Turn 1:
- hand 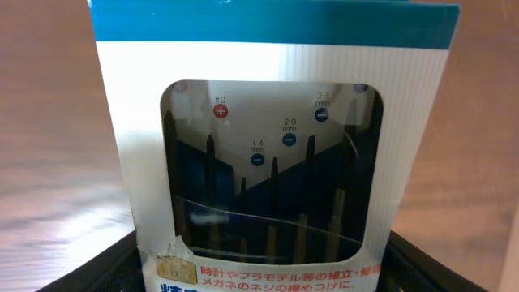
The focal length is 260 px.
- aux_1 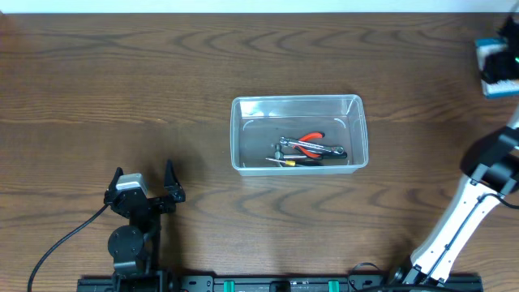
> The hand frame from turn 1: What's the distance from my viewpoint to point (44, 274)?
about 20.5 centimetres
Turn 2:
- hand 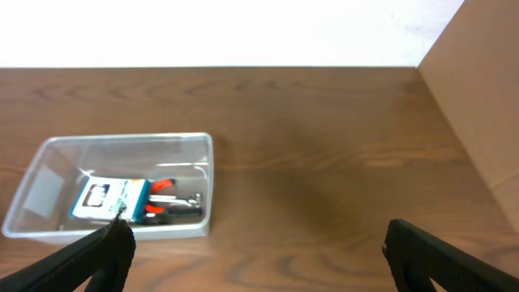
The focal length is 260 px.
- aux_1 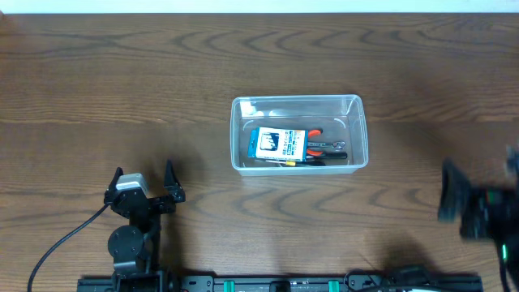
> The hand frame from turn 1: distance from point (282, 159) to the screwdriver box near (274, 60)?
about 3.2 centimetres
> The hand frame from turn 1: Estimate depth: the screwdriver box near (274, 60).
about 5.7 centimetres
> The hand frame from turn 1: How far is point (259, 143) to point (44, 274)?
about 23.3 centimetres
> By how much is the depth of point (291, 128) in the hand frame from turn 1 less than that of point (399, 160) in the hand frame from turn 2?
53.1 centimetres
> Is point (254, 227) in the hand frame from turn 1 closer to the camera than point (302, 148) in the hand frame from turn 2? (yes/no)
yes
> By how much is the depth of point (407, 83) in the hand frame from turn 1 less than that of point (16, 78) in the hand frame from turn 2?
65.4 centimetres
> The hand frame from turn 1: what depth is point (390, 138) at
about 6.4 centimetres
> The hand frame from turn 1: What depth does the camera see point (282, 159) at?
about 7.9 centimetres
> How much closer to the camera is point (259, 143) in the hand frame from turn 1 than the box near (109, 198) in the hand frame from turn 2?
41.1 centimetres
